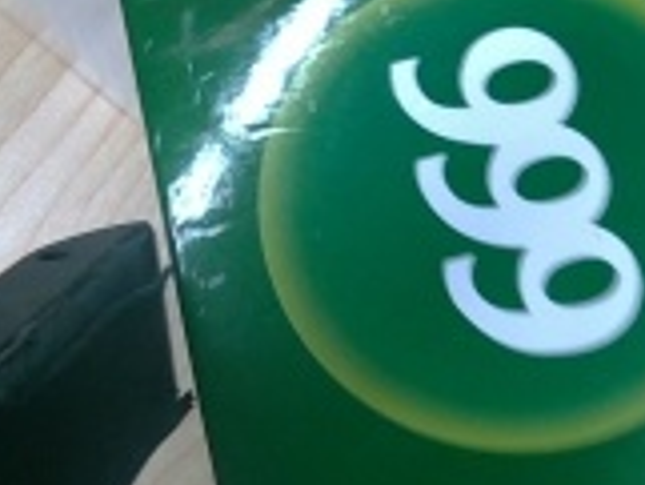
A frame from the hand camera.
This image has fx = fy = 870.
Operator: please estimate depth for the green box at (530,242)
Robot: approx. 8.9 centimetres
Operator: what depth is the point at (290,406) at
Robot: approx. 9.0 centimetres
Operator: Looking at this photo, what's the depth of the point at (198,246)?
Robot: approx. 9.7 centimetres
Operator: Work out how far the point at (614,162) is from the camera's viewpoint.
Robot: approx. 9.0 centimetres
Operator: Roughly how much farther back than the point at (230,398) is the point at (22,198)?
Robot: approx. 9.4 centimetres
